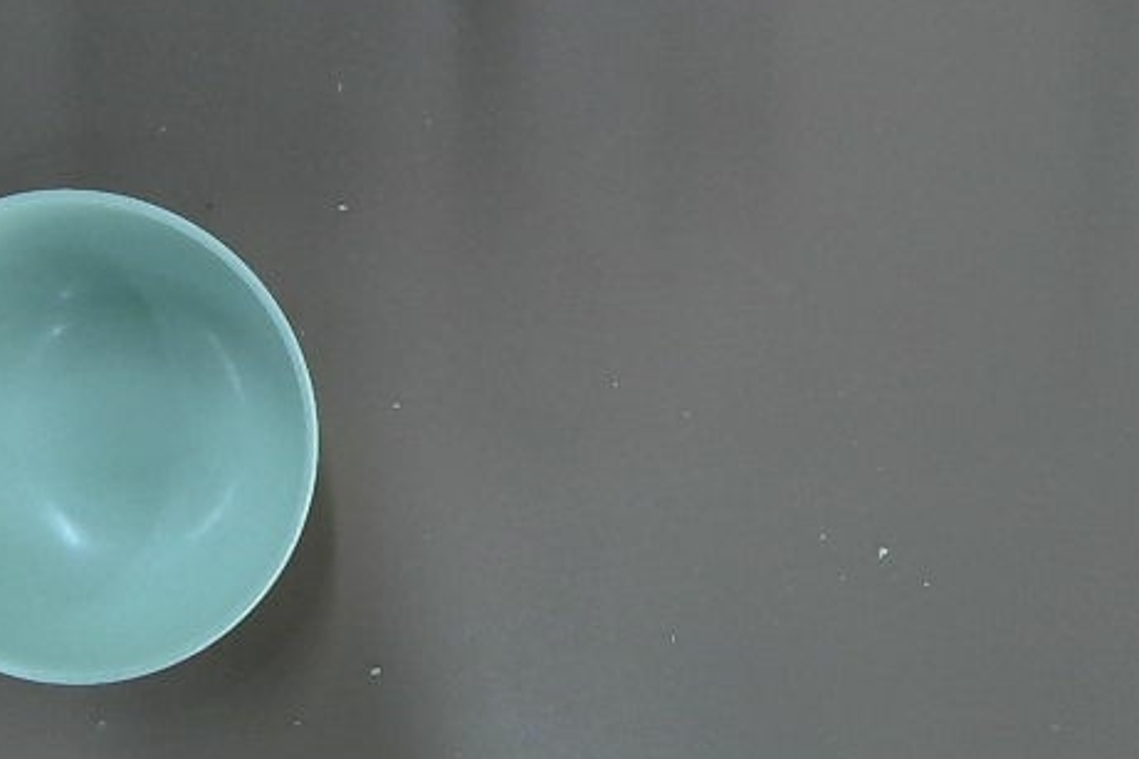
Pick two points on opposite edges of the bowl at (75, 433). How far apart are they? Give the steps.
Real span ≈ 13.5 cm
Opposite edges: (72, 191), (72, 681)
Span in pixels = 681 − 191 = 490 px
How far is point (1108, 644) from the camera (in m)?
0.36
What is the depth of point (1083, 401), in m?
0.36
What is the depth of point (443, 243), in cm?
36.0
